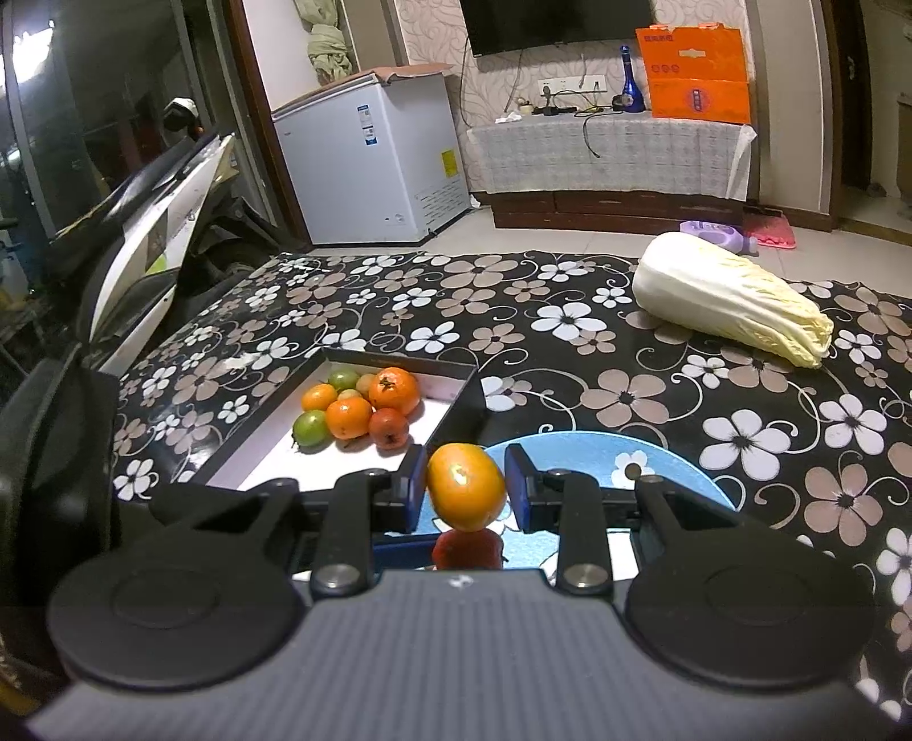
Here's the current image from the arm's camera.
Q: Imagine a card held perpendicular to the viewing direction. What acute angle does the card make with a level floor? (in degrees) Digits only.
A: 54
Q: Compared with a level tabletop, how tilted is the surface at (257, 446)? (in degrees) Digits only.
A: 83
